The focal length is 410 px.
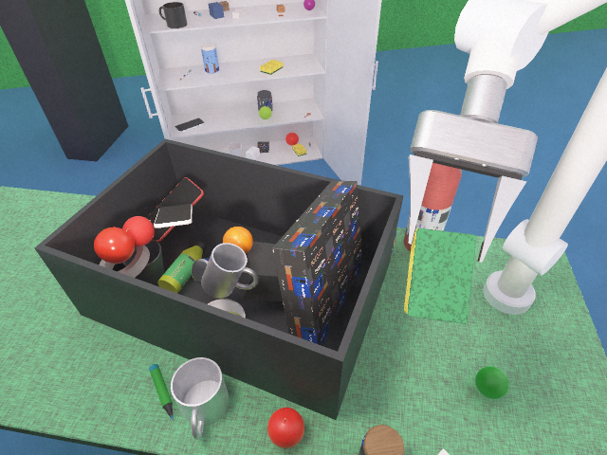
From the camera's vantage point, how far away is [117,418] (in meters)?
0.746

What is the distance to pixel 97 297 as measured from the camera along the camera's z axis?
79.4cm

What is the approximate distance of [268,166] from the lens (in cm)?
92.8

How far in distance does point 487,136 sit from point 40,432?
88.2cm

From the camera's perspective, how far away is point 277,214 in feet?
3.355

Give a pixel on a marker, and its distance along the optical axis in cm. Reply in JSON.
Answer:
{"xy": [161, 390], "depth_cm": 76.4}

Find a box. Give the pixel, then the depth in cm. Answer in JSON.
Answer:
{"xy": [320, 261], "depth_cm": 67.1}

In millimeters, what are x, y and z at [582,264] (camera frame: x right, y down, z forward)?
(1283, 172, 1869)

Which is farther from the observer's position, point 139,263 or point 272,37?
point 272,37

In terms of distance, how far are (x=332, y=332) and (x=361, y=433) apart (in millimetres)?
207

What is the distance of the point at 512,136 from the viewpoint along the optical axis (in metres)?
0.500

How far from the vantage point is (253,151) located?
245.6cm

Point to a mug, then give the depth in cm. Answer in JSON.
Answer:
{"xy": [224, 279], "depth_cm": 73.6}

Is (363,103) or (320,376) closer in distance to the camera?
(320,376)

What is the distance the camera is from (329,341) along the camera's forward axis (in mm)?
850

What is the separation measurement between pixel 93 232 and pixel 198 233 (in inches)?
10.87

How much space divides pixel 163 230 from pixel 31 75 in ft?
5.948

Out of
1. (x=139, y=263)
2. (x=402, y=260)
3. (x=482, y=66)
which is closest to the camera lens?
(x=482, y=66)

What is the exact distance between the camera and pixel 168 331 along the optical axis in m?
0.768

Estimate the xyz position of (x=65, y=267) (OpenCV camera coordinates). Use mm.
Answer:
(-442, 75, 757)
